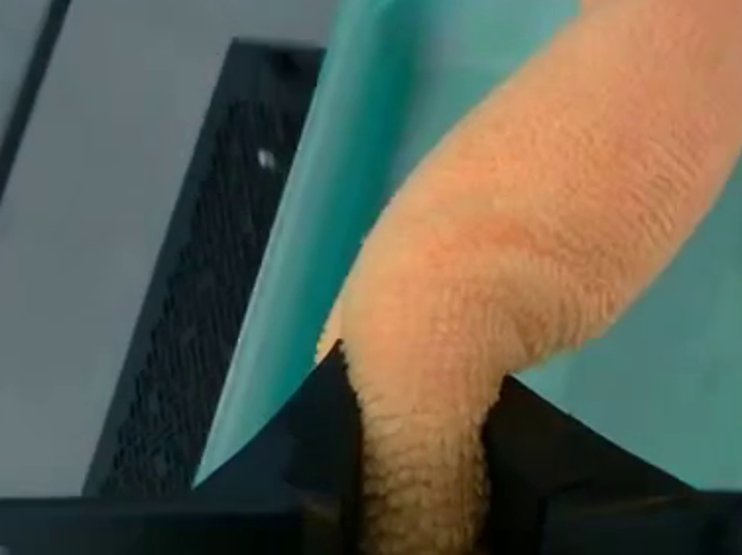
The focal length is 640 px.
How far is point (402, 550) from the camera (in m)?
0.072
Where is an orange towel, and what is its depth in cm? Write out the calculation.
Position in the image: (540, 219)
Edge pixels: (432, 153), (648, 284)
Apparent size = √((648 - 432)² + (284 - 153)²) = 253 px
Physical size ≈ 3.8 cm
Depth = focal length · physical size / apparent size = 640 · 3.8 / 253 = 9.6 cm
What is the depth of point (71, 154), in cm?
143.9
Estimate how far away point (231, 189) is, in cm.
57.7
